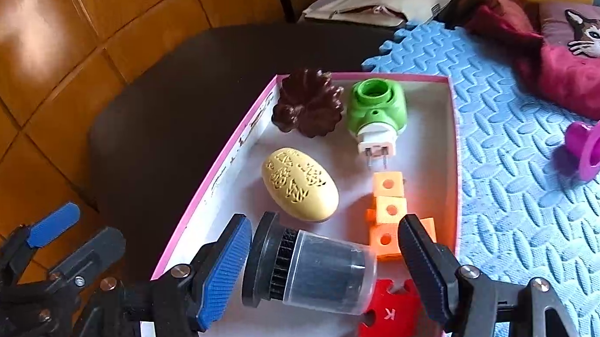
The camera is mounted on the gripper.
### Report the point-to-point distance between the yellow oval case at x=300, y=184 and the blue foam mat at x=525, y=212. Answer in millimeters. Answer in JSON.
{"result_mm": 171}

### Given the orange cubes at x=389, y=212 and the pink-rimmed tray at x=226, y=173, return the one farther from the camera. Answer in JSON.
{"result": "pink-rimmed tray"}

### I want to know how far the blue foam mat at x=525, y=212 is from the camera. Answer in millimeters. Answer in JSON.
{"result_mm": 153}

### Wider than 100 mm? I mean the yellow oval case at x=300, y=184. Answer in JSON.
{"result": false}

